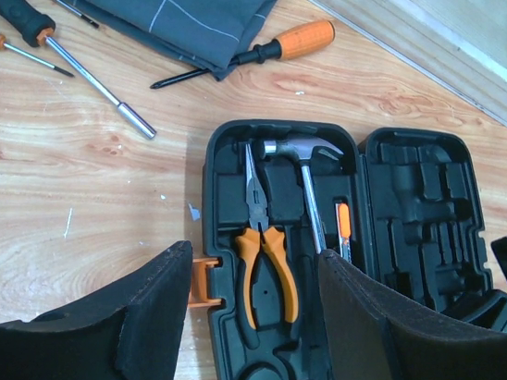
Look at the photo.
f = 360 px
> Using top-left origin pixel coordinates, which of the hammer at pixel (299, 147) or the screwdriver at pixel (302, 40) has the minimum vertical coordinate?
the screwdriver
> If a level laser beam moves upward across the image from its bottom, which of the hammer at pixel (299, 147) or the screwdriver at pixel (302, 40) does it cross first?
the hammer
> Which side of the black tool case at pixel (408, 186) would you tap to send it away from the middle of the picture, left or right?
left
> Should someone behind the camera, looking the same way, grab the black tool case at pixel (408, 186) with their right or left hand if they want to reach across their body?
left
